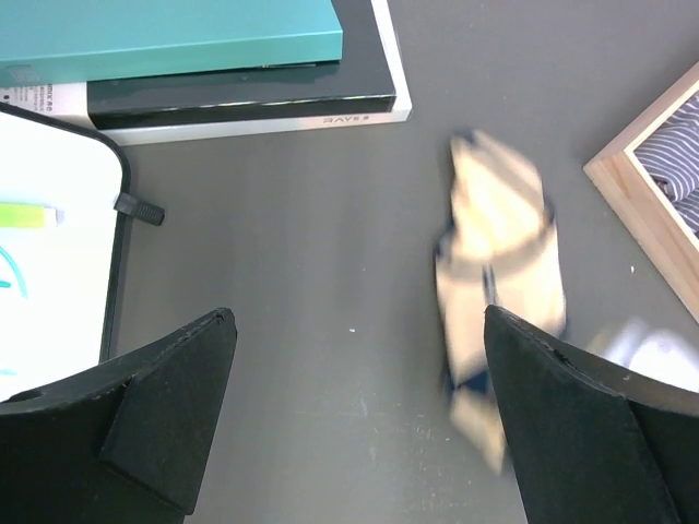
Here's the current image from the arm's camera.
**Question:** Suppose a fan blew on the wooden box at (x=647, y=212) from the side that faces the centre of the picture. Which way would it get pushed, right or left?
**Answer:** right

**Question:** Suppose a fan blew on the whiteboard at (x=57, y=294) from the side that faces away from the centre of the picture. Which way would it get pushed, right or left?
**Answer:** right

**Question:** In which direction, right or left, would the wooden box at (x=647, y=212) travel across the frame if it were brought toward the middle?
**Answer:** left

